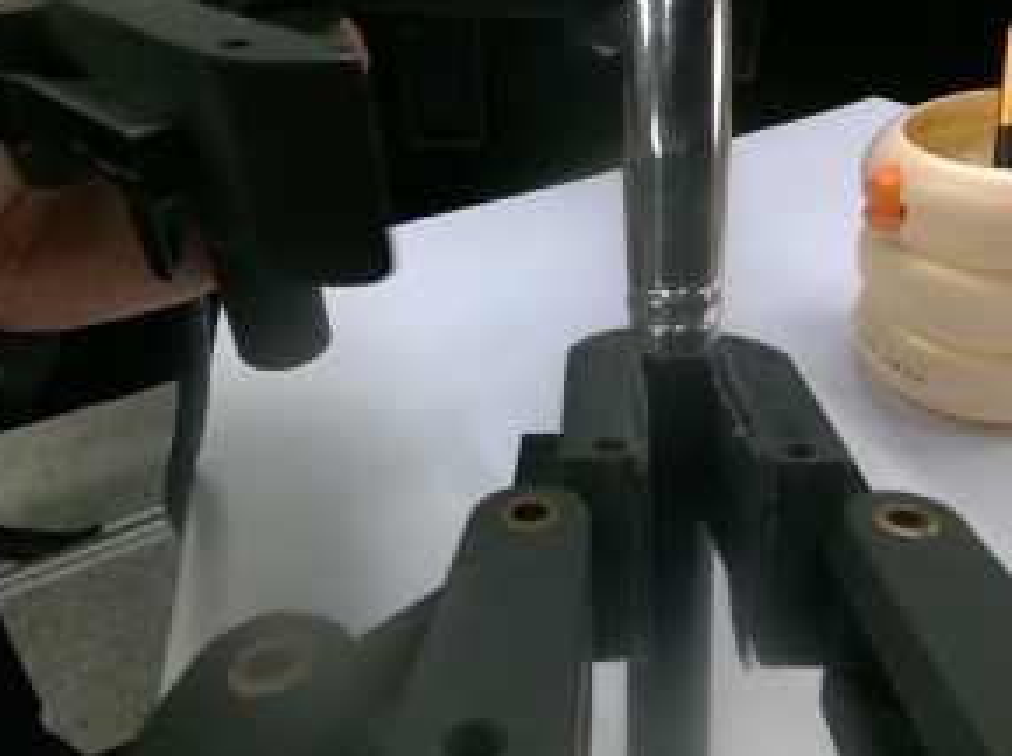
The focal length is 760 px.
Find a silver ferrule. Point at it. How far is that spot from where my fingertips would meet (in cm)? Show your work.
Where the fingertips would meet: pixel (665, 396), depth ≈ 11.2 cm
Silver ferrule: pixel (674, 64), depth ≈ 8.0 cm
Forward = object depth − fingertip depth = 8.0 − 11.2 = -3.2 cm
Right of the fingertips ≈ -0.2 cm
Down from the fingertips ≈ -3.7 cm
Distance = √(forward² + right² + down²) = √((-3.2)² + (-0.2)² + (-3.7)²) = 4.9 cm
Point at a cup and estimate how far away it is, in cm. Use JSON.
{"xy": [1010, 257], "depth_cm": 23.7}
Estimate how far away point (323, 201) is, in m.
0.082
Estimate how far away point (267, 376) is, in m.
0.385
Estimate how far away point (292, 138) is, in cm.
7.7
